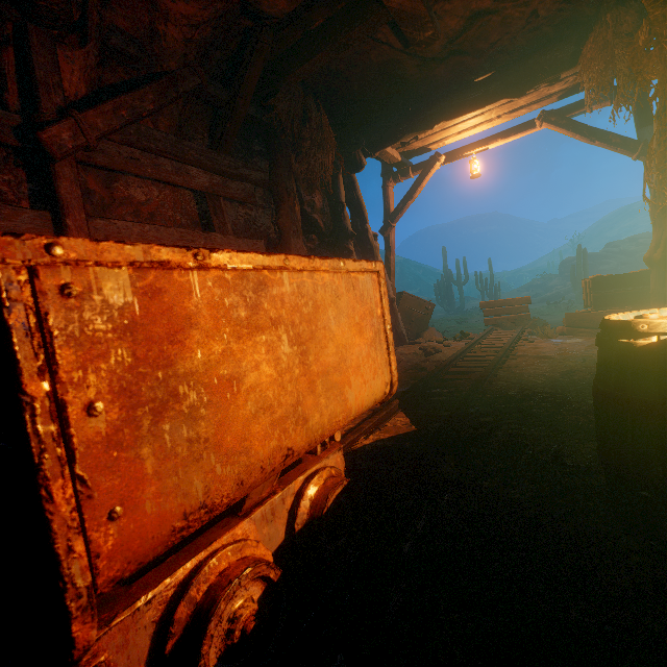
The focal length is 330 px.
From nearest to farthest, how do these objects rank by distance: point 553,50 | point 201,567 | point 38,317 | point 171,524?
point 38,317 → point 171,524 → point 201,567 → point 553,50

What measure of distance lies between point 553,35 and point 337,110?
2.91 m

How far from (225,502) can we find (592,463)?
7.51ft

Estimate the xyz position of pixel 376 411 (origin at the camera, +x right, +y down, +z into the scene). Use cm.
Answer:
(48, 87, 373)

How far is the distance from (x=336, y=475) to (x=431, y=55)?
17.0ft

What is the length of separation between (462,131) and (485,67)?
252 centimetres

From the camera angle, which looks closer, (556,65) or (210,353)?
(210,353)

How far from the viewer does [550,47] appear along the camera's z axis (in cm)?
434

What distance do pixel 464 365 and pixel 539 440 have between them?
2995mm

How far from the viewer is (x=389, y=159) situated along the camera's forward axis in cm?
758

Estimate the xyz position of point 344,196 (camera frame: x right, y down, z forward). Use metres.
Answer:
(0.21, -2.63, 6.39)

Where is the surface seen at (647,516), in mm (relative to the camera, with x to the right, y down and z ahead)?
(1323, 770, 1404)

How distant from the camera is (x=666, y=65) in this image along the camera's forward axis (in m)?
2.62

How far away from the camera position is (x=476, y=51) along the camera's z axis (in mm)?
4340

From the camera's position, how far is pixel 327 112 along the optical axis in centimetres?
515

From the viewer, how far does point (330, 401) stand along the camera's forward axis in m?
1.31

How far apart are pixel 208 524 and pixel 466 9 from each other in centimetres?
536

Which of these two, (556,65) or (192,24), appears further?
(556,65)

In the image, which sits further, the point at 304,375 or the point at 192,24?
the point at 192,24

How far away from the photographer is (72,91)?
2.78 m

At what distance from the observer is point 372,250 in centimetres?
722

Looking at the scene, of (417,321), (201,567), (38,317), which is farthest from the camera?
(417,321)

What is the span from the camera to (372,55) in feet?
13.8
